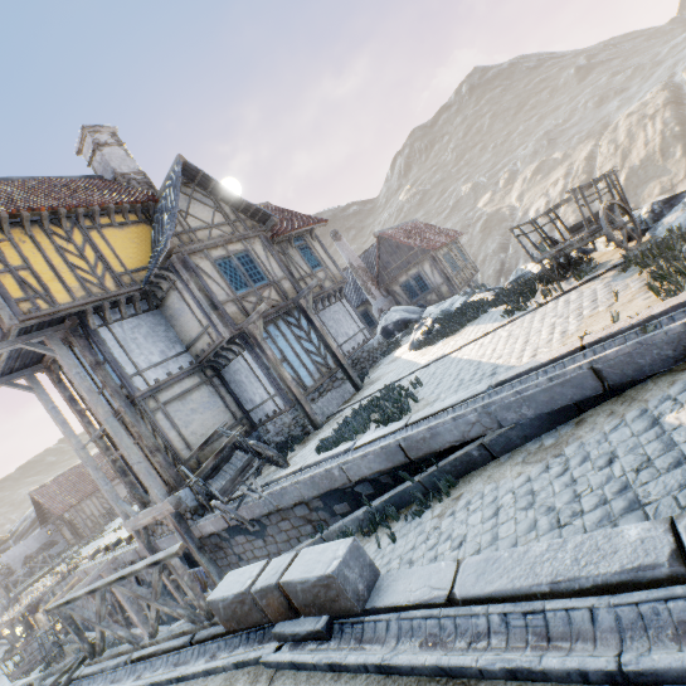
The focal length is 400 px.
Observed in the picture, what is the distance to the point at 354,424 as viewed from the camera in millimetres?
9115

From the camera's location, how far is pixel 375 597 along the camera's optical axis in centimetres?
335

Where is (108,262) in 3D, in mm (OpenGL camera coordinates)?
(-7377, 2540, -12519)

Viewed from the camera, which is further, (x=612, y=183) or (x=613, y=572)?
(x=612, y=183)

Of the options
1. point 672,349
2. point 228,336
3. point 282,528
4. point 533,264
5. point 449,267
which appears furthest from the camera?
point 449,267

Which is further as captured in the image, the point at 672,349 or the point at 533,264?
the point at 533,264

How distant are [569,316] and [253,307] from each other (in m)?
9.34

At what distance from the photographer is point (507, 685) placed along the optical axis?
224 cm

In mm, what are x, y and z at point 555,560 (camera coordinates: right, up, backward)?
(1341, -1375, -2581)

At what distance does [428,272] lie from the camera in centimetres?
2539

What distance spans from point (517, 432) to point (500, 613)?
11.9 ft

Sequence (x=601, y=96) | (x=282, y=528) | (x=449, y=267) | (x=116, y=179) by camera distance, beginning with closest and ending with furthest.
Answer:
1. (x=282, y=528)
2. (x=116, y=179)
3. (x=449, y=267)
4. (x=601, y=96)

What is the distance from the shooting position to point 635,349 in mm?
4739

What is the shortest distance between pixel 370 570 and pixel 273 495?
5959 mm

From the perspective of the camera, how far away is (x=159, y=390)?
12356mm

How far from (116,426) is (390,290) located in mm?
19323

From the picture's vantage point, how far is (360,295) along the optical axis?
29.0 m

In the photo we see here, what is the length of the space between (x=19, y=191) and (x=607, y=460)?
1672cm

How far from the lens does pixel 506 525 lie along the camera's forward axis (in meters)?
4.63

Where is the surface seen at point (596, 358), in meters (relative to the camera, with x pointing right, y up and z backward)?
(3.08, -0.18, -4.97)

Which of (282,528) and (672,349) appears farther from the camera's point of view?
(282,528)

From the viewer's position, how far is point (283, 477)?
367 inches

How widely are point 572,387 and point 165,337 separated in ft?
39.7
